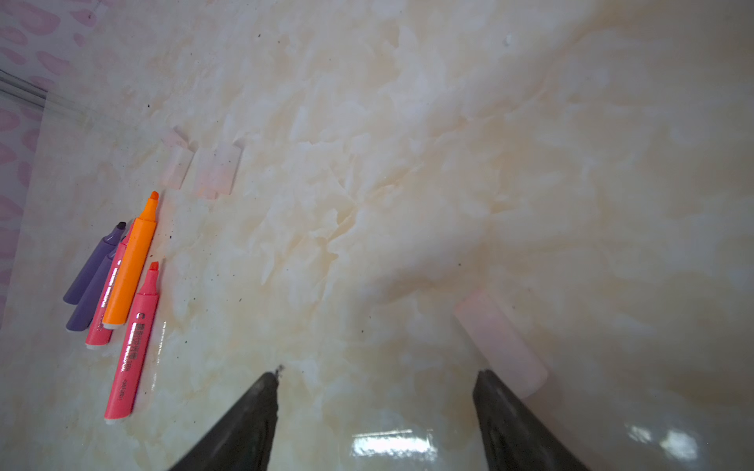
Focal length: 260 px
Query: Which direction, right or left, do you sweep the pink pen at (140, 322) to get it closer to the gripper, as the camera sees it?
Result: right
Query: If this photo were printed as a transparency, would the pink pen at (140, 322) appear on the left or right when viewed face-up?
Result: left
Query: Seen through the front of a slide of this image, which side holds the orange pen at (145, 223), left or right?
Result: left
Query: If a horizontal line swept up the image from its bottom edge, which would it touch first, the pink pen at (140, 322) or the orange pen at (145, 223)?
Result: the pink pen
